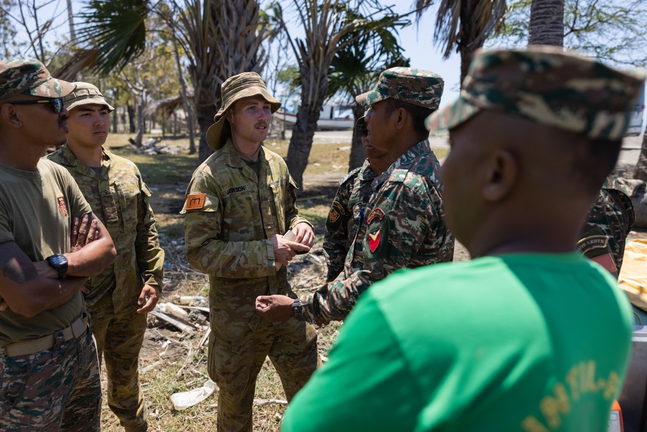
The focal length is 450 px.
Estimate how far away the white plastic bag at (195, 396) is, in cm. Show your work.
Edge pixels: (172, 403), (215, 385)
Actual span ≈ 37.7 cm
Span in the image = √((215 − 172)² + (403 − 385)²) = 47 px
Depth = focal length × actual span ÷ span in the image = 450 × 37.7 ÷ 47 = 361.0 cm
